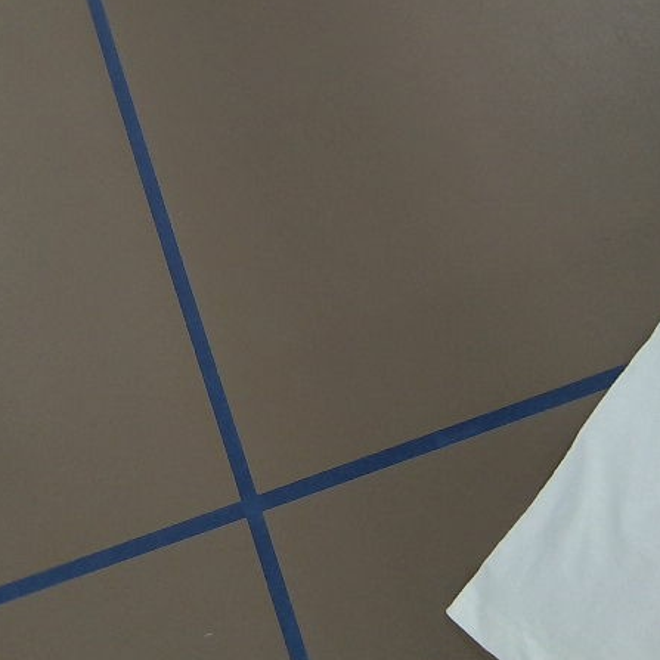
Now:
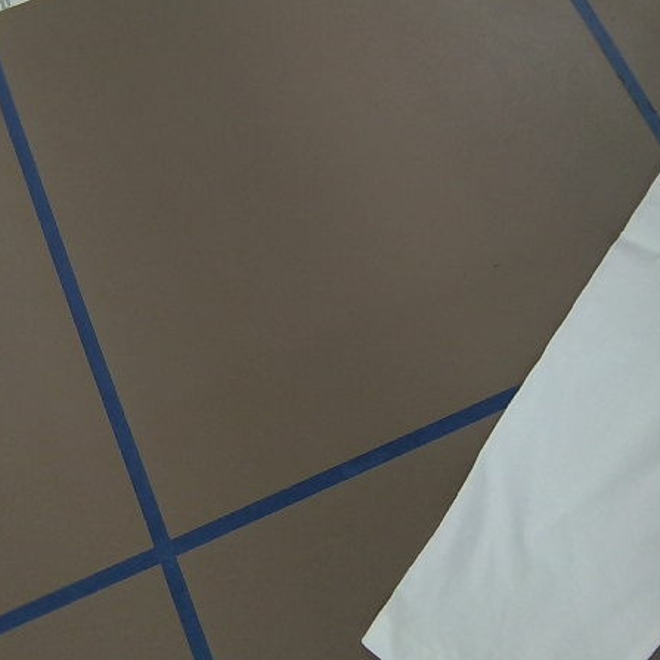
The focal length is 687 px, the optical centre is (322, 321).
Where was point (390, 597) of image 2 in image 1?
[478, 570]
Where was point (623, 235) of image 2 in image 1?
out of view
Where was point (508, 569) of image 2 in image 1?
[602, 552]
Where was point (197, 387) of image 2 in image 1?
[290, 345]
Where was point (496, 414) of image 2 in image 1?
[599, 393]
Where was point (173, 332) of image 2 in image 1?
[268, 289]
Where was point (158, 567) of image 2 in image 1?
[244, 521]
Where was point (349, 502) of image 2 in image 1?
[440, 472]
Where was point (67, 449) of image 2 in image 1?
[158, 398]
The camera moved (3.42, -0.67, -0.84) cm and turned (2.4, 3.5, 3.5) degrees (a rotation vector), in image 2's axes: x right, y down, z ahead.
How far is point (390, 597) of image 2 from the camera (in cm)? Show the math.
In image 1: (478, 570)
Lens distortion: small
Without the rotation = (478, 570) rotated by (-2.4, -3.5, -3.5) degrees = (452, 591)
Disparity in x = 452 - 390 = 62 px
Pixels from centre = 452 - 322 = 130 px
Depth = (focal length × move right - pixels from centre × move ahead) / disparity = (687 × 3.42 - 130 × (-0.84)) / 62 = (2349.54 - (-109.2)) / 62 = 2458.74 / 62 = 39.7 cm
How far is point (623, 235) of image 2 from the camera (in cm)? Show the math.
In image 1: out of view, so can't triangulate
Estimated depth ≈ 44.2 cm
